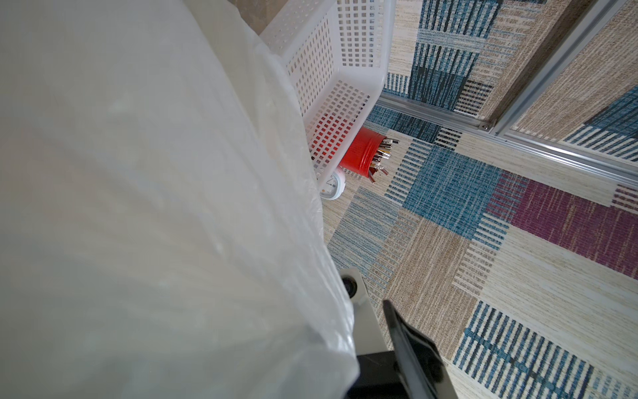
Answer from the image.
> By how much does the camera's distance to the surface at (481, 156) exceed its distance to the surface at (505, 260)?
Approx. 3.4 inches.
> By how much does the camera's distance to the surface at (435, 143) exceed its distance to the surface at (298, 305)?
Approx. 24.1 inches.
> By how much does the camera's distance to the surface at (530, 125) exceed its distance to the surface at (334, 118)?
Approx. 3.9 inches.
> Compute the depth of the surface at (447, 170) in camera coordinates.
Approx. 26.3 inches.
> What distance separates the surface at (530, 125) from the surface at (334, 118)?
Approx. 20.9 inches.
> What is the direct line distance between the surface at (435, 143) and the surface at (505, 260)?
Approx. 13.8 inches.
